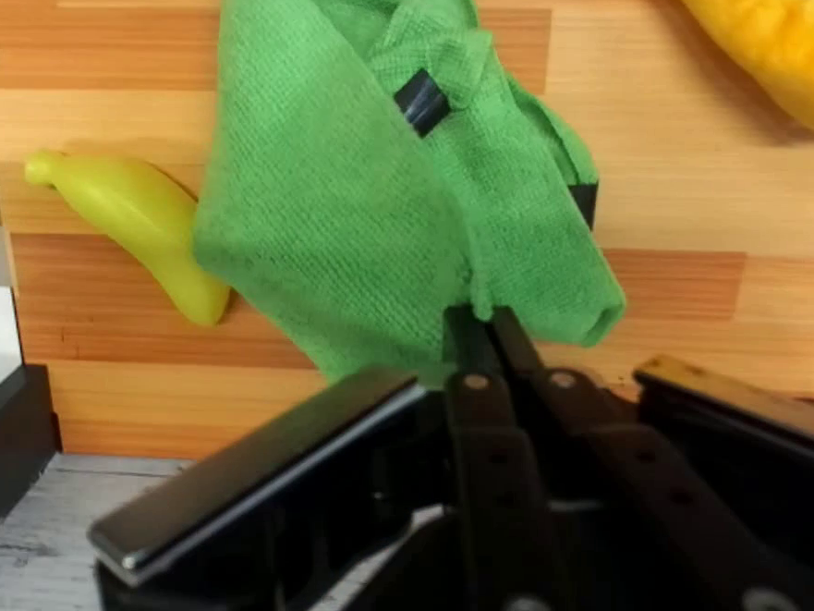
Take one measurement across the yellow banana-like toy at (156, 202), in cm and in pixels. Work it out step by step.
Actual size ≈ 3.4 cm
Edges: (120, 245), (176, 179)
Size in pixels = √((176 - 120)² + (245 - 179)²) = 87 px
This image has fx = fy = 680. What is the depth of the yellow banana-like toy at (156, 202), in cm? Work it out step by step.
Depth = focal length · actual size / size in pixels = 680 · 3.4 / 87 = 26.6 cm
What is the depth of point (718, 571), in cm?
7.1
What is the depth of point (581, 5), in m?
0.240
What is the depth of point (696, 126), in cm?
25.0
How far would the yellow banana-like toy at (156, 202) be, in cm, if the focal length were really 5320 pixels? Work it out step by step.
Depth = focal length · actual size / size in pixels = 5320 · 3.4 / 87 = 207.9 cm
